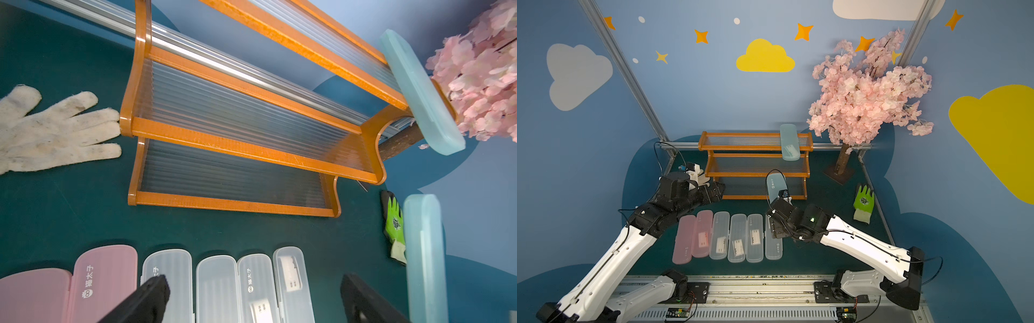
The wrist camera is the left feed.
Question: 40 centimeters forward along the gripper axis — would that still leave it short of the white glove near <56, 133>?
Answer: No

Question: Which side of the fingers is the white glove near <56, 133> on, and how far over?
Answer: Left by 32.2 centimeters

